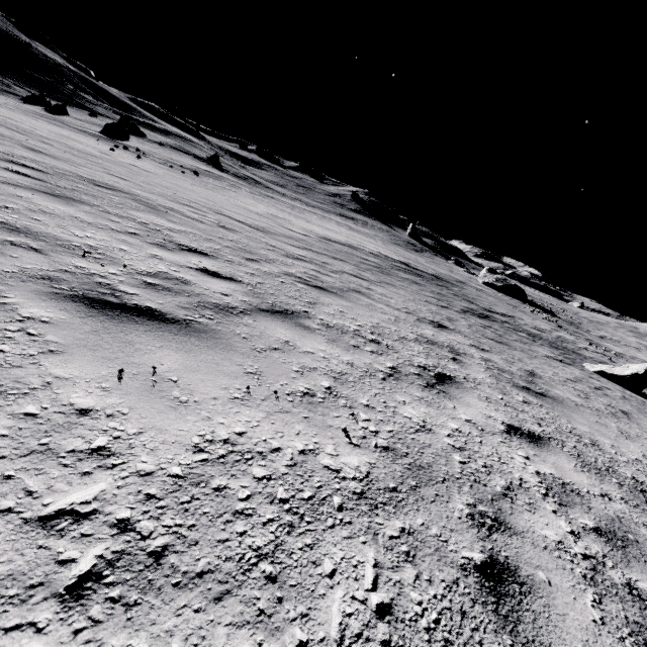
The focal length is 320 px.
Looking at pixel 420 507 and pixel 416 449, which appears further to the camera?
pixel 416 449

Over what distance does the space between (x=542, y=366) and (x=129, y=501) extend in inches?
376

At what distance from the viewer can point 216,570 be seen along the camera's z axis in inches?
41.9

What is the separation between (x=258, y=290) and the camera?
14.7ft

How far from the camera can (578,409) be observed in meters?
5.50

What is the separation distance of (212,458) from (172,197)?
423 inches

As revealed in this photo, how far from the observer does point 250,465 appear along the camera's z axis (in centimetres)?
154

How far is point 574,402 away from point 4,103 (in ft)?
110

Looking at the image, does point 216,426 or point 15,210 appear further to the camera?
point 15,210

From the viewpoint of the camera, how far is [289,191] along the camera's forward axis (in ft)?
213

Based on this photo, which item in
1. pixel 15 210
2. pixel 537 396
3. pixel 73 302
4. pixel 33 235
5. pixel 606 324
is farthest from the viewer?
pixel 606 324

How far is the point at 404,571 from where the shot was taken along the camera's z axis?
1329mm

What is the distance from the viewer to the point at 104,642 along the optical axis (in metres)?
0.81

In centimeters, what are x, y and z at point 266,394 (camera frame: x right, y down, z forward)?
(-38, 48, 218)

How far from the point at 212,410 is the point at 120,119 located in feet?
175

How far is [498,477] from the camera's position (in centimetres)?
234

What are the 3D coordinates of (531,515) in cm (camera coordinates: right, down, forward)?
(132, 122, 206)

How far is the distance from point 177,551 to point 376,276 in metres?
11.6

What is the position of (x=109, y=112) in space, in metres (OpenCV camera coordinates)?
(-28.34, -27.94, 42.88)

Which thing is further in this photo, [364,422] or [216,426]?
[364,422]

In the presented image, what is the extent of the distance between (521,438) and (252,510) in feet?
9.84

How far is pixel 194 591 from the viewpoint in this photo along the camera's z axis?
99cm

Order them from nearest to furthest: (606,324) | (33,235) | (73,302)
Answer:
1. (73,302)
2. (33,235)
3. (606,324)
